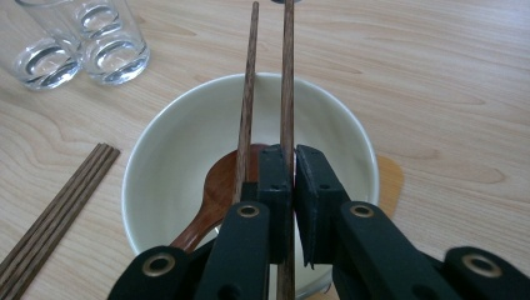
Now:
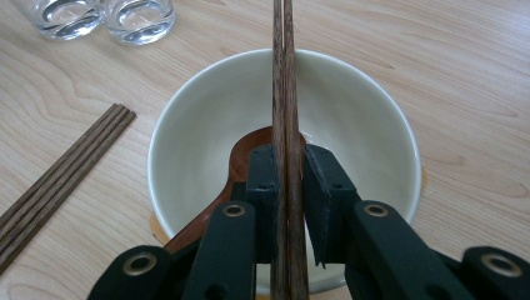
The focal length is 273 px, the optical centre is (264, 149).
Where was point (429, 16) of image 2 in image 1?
[390, 19]
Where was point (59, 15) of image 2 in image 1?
[41, 67]
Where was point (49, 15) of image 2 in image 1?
[32, 68]
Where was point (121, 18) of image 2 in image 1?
[100, 61]
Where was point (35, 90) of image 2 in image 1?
[24, 140]
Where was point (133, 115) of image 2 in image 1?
[117, 152]
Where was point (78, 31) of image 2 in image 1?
[61, 78]
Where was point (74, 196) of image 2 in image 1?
[66, 238]
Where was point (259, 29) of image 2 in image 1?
[230, 53]
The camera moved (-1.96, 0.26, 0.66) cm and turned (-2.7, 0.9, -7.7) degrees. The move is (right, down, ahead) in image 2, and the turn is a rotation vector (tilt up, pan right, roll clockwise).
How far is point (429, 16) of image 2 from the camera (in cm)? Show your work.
Match in image 1: (390, 19)
Lens distortion: small
With the camera's turn undone = (390, 19) rotated by (2.7, -0.9, 7.7) degrees = (405, 22)
Parallax in x = 405 - 429 = -24 px
Pixels from centre = 405 - 264 = 141 px
Depth = (focal length * move right - pixels from centre * move ahead) / parallax = (273 * (-1.96) - 141 * 0.66) / (-24) = (-535.08 - 93.06) / (-24) = -628.14 / (-24) = 26.2 cm
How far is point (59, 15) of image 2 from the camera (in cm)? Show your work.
Match in image 1: (41, 67)
Lens distortion: small
With the camera's turn undone = (41, 67) rotated by (2.7, -0.9, 7.7) degrees = (44, 21)
Parallax in x = 44 - 59 = -15 px
Pixels from centre = 44 - 264 = -220 px
Depth = (focal length * move right - pixels from centre * move ahead) / parallax = (273 * (-1.96) - (-220) * 0.66) / (-15) = (-535.08 - (-145.2)) / (-15) = -389.88 / (-15) = 26.0 cm
